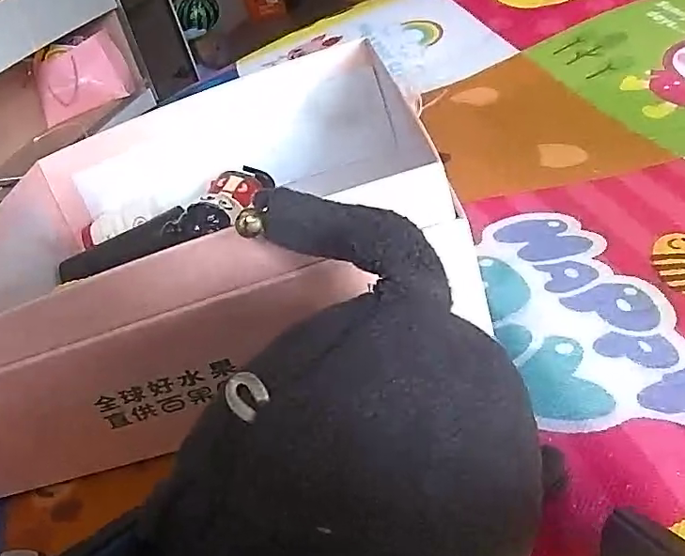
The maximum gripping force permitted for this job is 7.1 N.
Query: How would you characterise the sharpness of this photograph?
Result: The image is somewhat soft, with limited fine detail.
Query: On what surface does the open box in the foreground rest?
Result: It rests on a colourful patterned play mat.
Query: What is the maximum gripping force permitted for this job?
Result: 7.1 N
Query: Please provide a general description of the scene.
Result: The view looks down on a play area indoors, where a dark plush item with a curved, tail-like part lies against an open box printed with Chinese characters. Several small items are inside the box, and a brightly coloured mat with cartoon designs covers the floor. A pink bag and some shelving are visible in the background.
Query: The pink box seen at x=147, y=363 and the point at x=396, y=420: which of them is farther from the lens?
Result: pink box seen at x=147, y=363
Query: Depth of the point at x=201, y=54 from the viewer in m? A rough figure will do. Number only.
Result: 2.93
